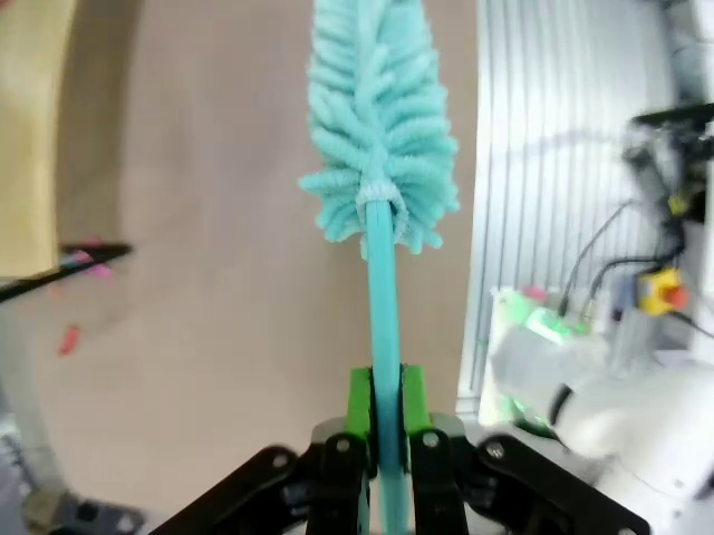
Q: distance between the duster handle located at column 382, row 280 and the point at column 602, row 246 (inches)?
25 inches
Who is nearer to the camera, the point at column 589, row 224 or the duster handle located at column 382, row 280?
the duster handle located at column 382, row 280
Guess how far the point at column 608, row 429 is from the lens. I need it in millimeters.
373 millimeters
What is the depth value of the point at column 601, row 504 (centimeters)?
7 centimeters
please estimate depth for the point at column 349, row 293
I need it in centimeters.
45 centimeters
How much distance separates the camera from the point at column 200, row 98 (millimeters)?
394 millimeters
